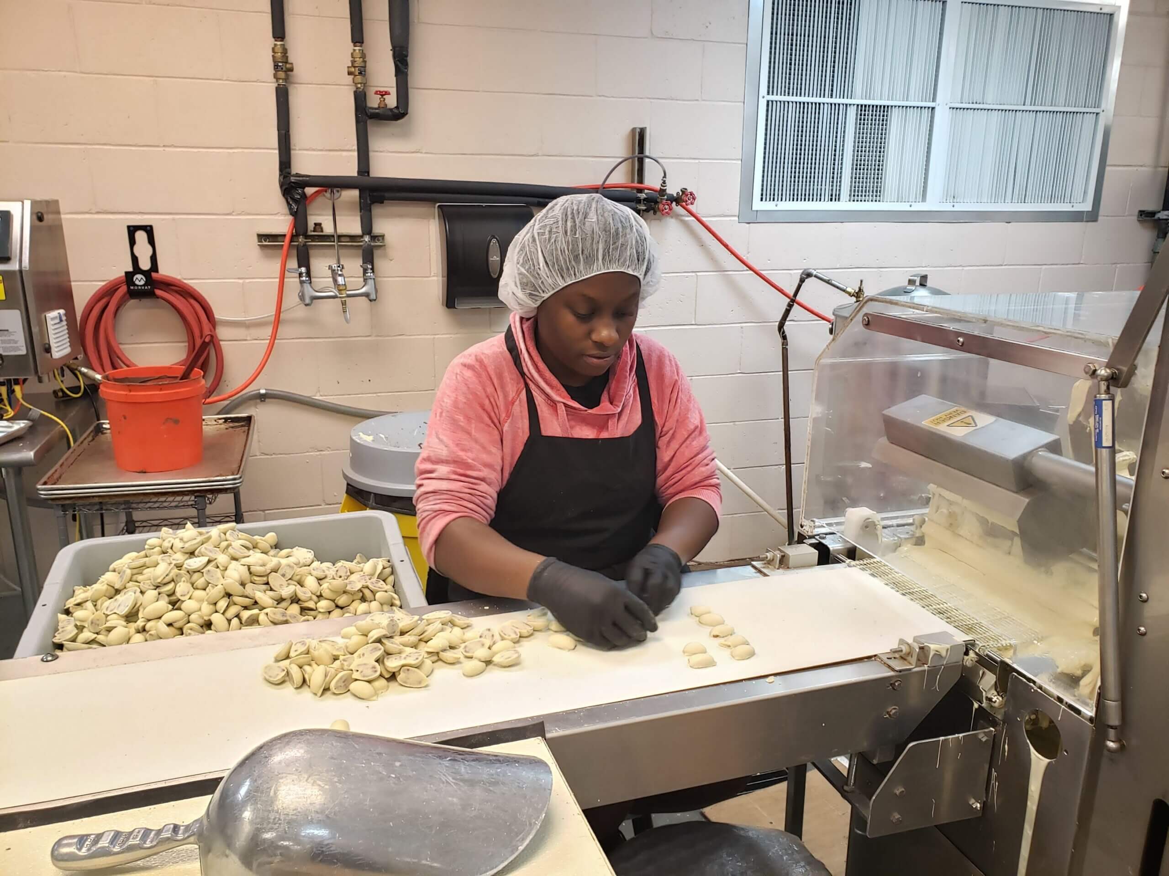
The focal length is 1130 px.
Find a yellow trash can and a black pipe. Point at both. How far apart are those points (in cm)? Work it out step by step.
Yellow trash can: at (388, 474), depth ~ 228.6 cm
Black pipe: at (464, 188), depth ~ 266.0 cm
Gap in the image plane ~ 67.1 cm
Depth gap = 266.0 - 228.6 = 37.4 cm
Distance = sqrt(gap in the image plane**2 + depth gap**2) = sqrt(67.1**2 + 37.4**2) = 76.8 cm
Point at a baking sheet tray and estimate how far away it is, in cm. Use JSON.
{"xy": [116, 482], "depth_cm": 213.9}
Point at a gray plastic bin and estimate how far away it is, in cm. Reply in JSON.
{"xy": [290, 535], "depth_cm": 190.5}
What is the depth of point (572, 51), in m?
2.695
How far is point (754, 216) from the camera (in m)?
2.930
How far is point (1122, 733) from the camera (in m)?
1.313
